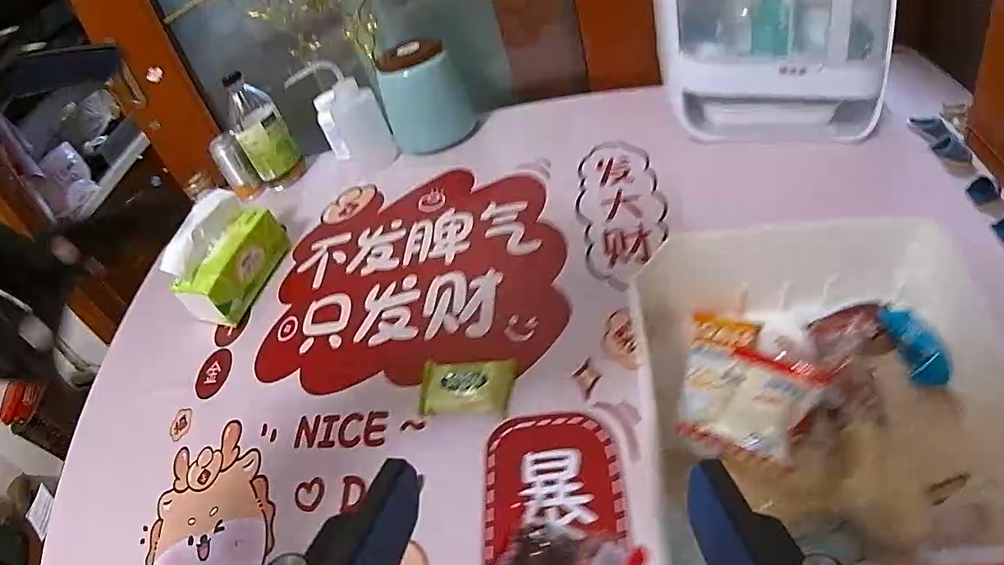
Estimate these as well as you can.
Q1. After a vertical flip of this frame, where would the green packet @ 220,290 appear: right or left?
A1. Left.

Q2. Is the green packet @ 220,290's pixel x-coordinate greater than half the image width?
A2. No.

